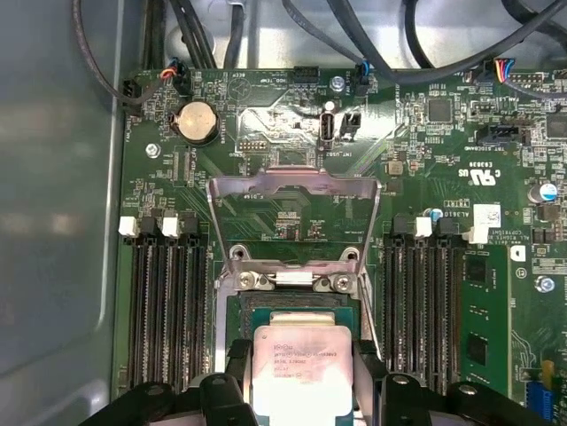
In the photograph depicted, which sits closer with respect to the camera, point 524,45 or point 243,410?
point 243,410

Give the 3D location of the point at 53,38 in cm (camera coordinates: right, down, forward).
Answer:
(-8.7, -6.8, 13.3)

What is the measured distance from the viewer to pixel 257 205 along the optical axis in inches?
6.97

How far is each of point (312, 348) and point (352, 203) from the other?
0.071m

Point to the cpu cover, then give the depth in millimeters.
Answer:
[292, 184], 176 millimeters

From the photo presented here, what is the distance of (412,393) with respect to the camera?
0.101 metres

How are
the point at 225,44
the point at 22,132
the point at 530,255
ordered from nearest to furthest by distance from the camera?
1. the point at 22,132
2. the point at 530,255
3. the point at 225,44

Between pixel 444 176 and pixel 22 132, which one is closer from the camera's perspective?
pixel 22 132

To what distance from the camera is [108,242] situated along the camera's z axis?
0.173 meters

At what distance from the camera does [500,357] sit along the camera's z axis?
0.137 metres

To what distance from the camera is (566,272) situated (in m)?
0.168

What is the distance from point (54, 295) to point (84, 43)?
0.104 m

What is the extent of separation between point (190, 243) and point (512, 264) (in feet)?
0.516

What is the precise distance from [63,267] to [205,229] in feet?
0.208

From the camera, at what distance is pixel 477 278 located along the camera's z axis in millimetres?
151

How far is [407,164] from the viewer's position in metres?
0.175

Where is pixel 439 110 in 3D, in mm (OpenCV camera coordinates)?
(80, -54, 176)

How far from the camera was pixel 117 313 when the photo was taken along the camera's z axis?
0.574 feet
